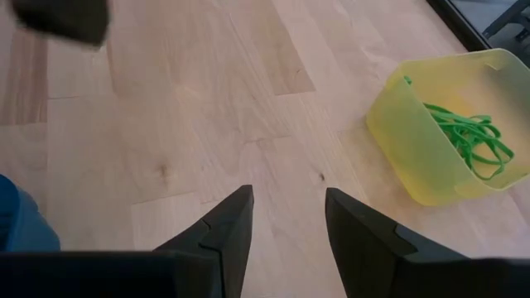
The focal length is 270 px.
> Sideways adjustment for the shallow yellow plastic basket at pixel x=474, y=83?
(1) 24 cm right
(2) 24 cm left
1
> Estimate depth: the shallow yellow plastic basket.
(1) 67 cm
(2) 23 cm
(3) 33 cm
(4) 47 cm
3
> Which way, up or down in the wrist camera picture, should the jaws move so they point straight at the shallow yellow plastic basket?
(1) down
(2) up
2
